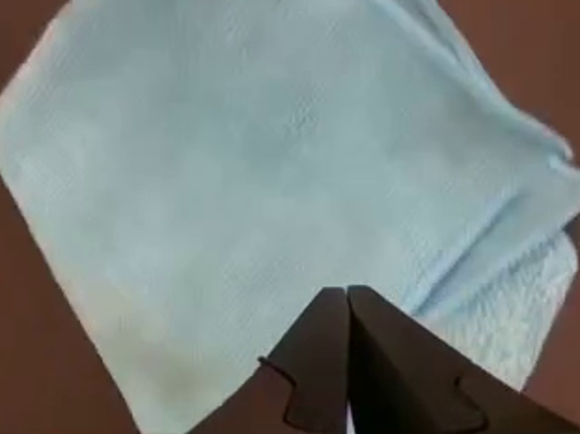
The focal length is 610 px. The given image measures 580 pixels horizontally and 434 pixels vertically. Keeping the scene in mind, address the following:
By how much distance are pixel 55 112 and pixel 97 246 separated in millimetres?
48

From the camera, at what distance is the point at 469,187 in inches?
7.49

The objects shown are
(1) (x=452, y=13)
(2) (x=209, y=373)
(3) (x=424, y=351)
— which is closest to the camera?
(3) (x=424, y=351)

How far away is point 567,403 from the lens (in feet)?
0.583

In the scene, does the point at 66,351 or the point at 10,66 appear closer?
the point at 66,351

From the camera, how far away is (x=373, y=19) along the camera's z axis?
0.198 metres

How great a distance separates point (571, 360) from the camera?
7.14 inches

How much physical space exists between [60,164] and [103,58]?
0.038 m

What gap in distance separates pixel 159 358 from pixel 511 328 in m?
0.106

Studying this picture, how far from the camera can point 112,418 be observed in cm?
18.7

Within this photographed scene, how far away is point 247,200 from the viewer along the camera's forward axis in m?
0.192

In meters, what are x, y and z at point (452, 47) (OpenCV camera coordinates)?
(0.055, -0.058, 0.207)

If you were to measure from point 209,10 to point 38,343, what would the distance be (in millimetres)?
124

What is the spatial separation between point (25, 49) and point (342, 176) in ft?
0.457

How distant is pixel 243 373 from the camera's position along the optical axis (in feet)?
0.582

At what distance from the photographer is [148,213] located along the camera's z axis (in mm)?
194

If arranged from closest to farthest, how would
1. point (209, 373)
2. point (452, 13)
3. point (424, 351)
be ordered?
1. point (424, 351)
2. point (209, 373)
3. point (452, 13)

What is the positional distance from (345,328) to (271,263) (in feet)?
0.334

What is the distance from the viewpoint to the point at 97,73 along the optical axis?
19.8 centimetres

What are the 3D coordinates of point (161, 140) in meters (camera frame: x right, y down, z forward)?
(-0.042, -0.025, 0.198)

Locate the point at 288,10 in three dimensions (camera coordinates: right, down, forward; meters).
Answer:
(-0.001, -0.067, 0.196)

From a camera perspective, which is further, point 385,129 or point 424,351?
point 385,129

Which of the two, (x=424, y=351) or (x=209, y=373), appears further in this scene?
(x=209, y=373)
